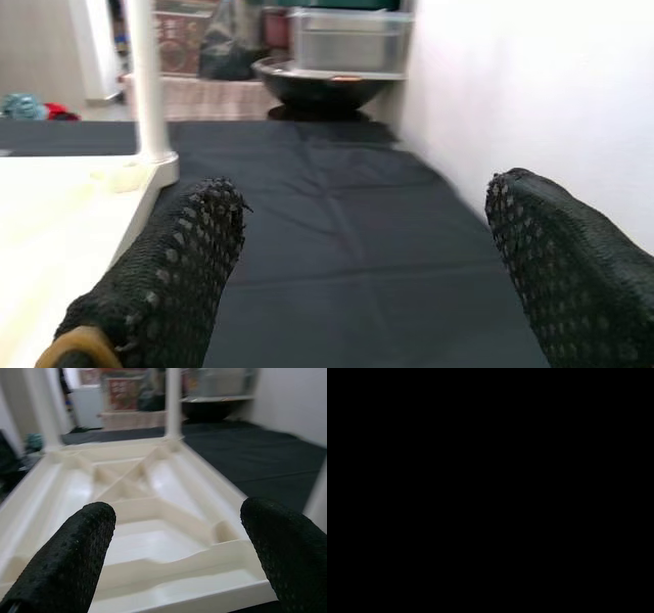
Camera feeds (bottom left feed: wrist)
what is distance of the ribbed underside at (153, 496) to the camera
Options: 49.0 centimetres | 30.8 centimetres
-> 30.8 centimetres
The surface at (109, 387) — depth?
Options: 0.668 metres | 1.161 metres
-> 1.161 metres
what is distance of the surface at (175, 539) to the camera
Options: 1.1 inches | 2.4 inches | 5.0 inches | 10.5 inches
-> 10.5 inches
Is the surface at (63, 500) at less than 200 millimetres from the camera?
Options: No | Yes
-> No
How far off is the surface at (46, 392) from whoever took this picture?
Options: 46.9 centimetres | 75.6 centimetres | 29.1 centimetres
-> 46.9 centimetres
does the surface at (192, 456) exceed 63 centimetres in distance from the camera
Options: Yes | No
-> No
